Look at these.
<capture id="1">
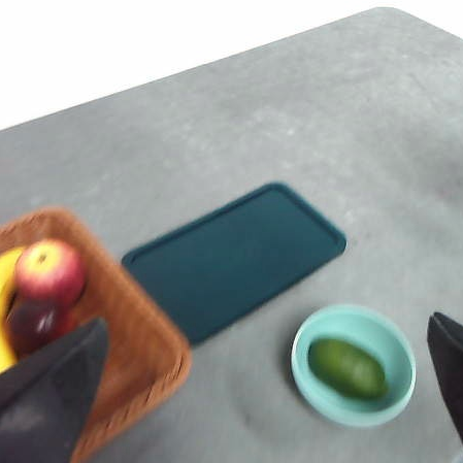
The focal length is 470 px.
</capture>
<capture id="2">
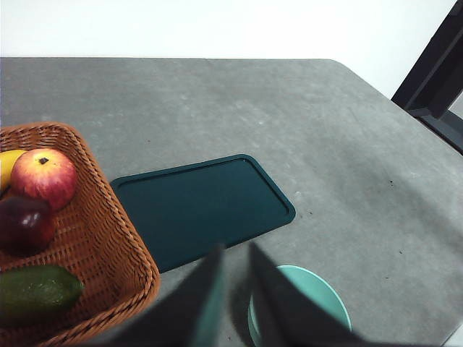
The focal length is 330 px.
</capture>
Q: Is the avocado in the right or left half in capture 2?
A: Left.
